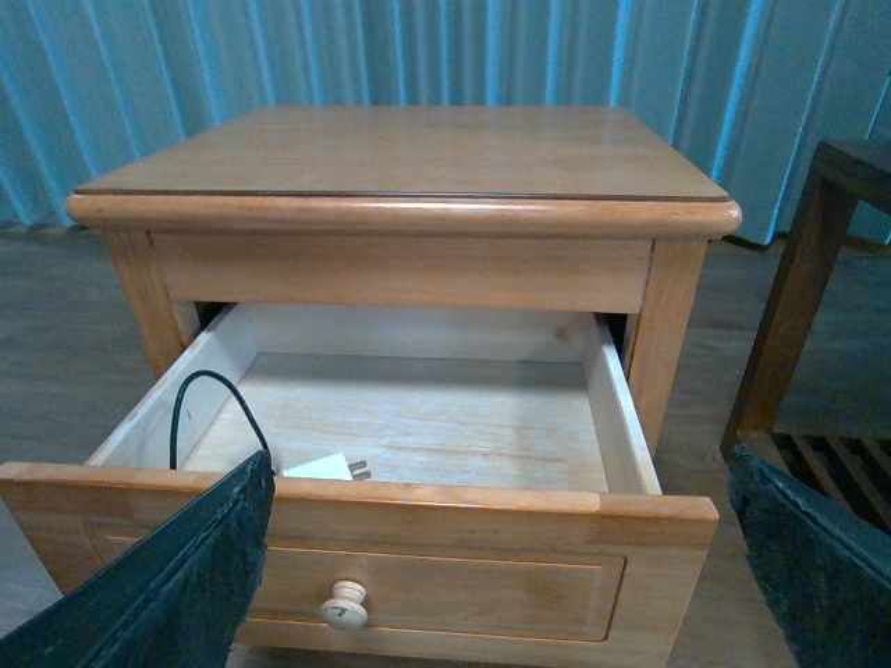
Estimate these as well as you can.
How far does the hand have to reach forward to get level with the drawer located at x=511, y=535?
~11.3 cm

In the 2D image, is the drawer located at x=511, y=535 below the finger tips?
yes

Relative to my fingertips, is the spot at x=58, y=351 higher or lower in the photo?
higher

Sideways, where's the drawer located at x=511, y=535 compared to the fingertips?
right: 2.4 cm

